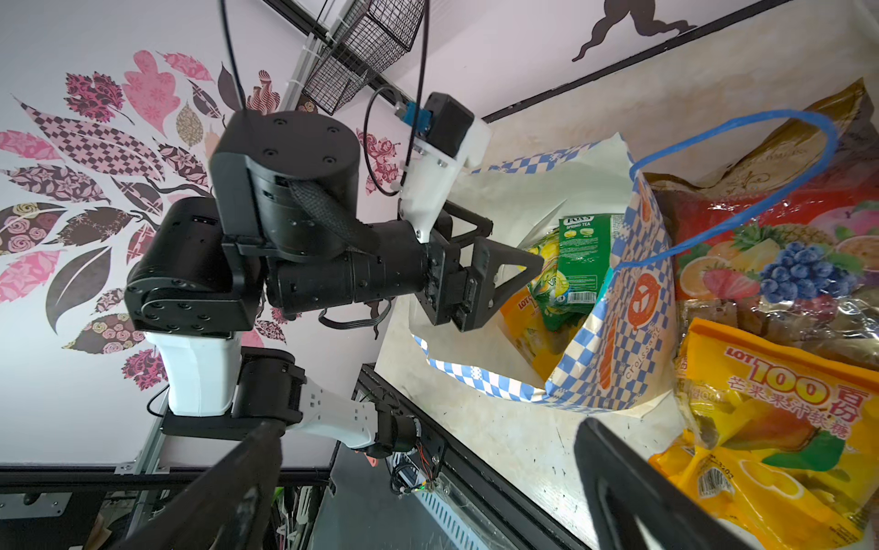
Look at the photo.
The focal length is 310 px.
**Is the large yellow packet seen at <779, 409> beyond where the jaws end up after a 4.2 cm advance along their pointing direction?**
Yep

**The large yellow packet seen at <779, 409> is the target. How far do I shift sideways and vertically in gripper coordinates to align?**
27.5 cm to the right / 11.6 cm down

